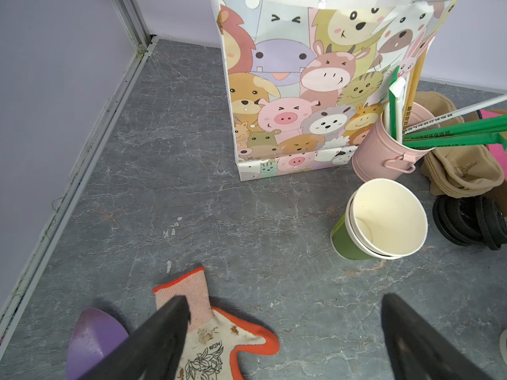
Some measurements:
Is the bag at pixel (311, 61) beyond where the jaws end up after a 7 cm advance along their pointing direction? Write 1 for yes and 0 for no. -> 1
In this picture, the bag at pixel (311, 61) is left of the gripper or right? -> Right.
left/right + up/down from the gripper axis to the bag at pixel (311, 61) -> 2.8 cm right, 9.6 cm up.
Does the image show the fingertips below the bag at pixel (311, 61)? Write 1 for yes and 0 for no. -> 1.
